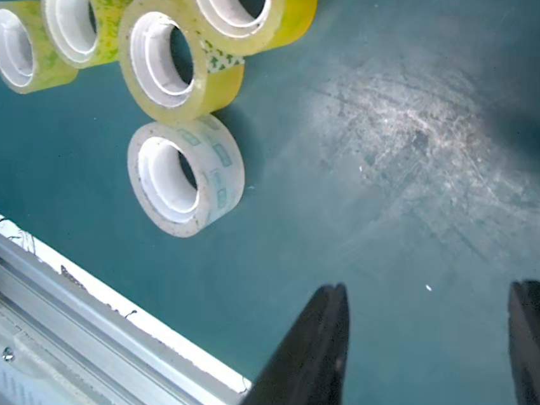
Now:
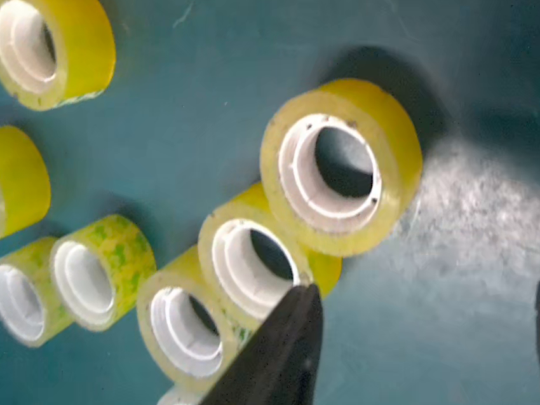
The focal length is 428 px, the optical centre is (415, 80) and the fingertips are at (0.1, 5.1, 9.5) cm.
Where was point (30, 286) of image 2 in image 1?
[24, 33]
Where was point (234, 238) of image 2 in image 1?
out of view
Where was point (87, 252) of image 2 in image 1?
out of view
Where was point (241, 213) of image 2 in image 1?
out of view
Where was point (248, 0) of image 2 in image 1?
out of view
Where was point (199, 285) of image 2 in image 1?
[177, 5]
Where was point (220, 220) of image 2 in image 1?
out of view
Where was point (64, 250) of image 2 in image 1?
out of view
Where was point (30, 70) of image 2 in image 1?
out of view
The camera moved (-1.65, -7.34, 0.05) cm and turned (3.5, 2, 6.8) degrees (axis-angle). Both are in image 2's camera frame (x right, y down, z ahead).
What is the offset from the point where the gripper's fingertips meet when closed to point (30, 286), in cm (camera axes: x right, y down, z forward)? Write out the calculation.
Same point in image 1: (24, 33)
Lens distortion: small, but non-square pixels can throw off triangulation
Estimated depth ≈ 20.5 cm
Right of the camera ≈ -18.5 cm
Down from the camera ≈ 9.2 cm
From the fingertips = (right, down, depth) − fingertips = (-18.5, 9.2, 20.5) − (0.1, 5.1, 9.5) = (-18.6, 4.1, 11.0) cm
Between the fingers? no
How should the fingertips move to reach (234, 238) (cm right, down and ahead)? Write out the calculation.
Same point in image 1: out of view, so can't triangulate
Estimated depth ≈ 15.3 cm
Right of the camera ≈ -6.5 cm
Down from the camera ≈ 5.3 cm
From the fingertips = (right, down, depth) − fingertips = (-6.5, 5.3, 15.3) − (0.1, 5.1, 9.5) = (-6.6, 0.2, 5.8) cm
Between the fingers? no
